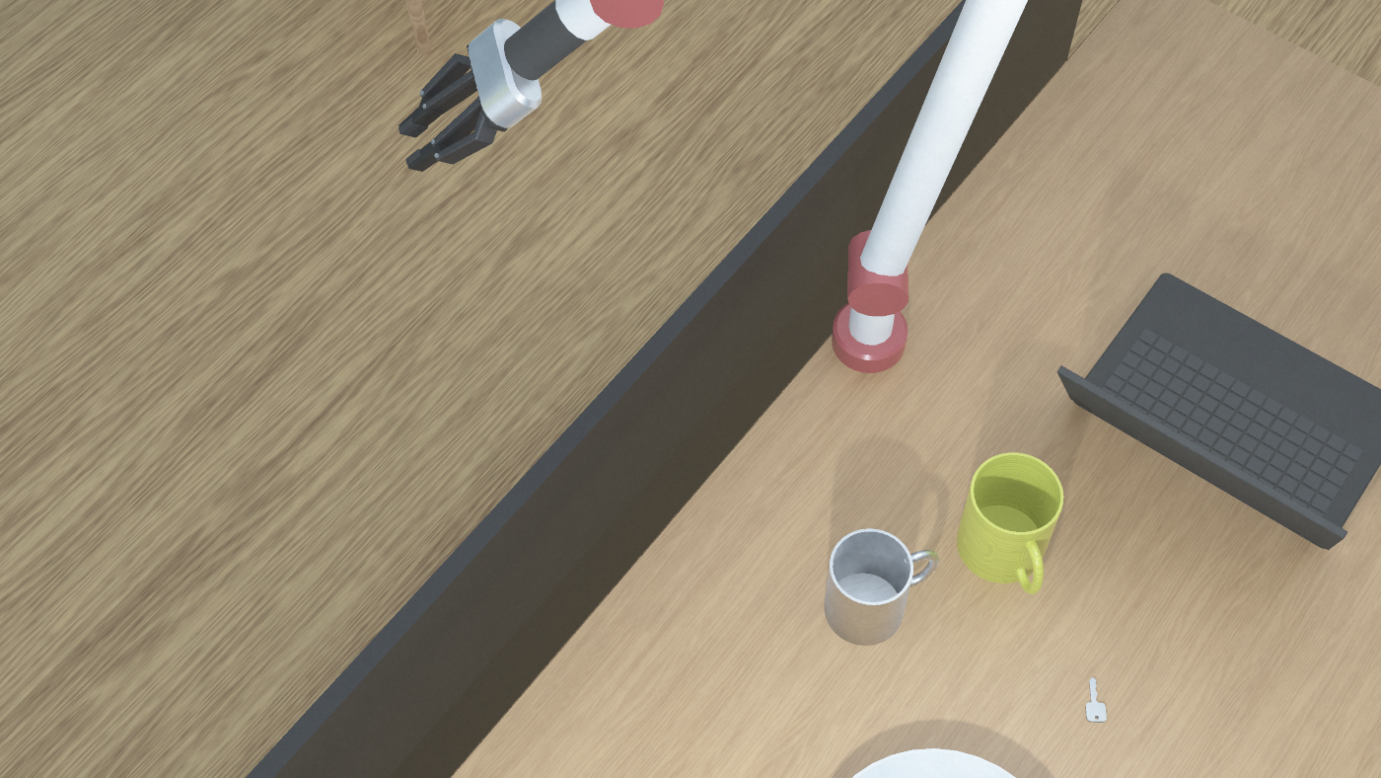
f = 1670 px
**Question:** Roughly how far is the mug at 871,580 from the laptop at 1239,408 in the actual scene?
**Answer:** roughly 1.5 feet

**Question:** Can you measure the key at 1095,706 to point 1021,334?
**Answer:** Looks like 1.5 feet.

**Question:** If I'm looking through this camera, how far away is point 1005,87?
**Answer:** About 7.3 feet from the camera.

